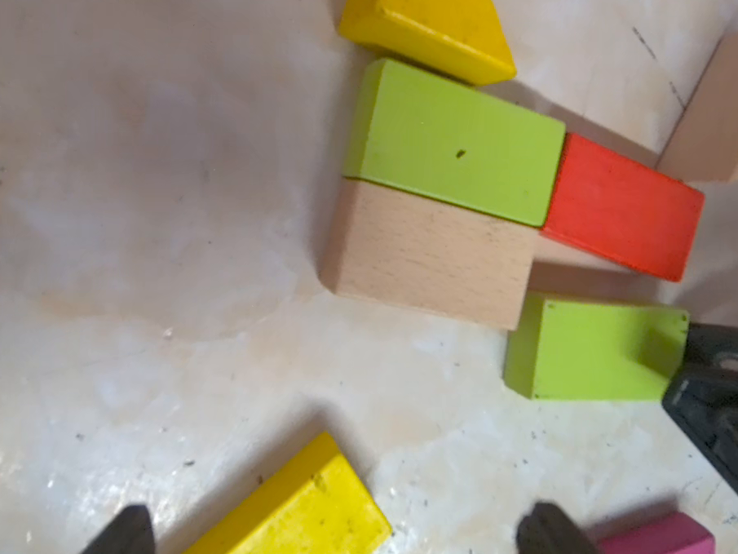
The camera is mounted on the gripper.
* **the tan block seen at (417, 253) breadth:** 3 cm
* **camera-to-tan block seen at (417, 253) distance:** 15 cm
* **distance camera to the red block seen at (624, 212):** 17 cm
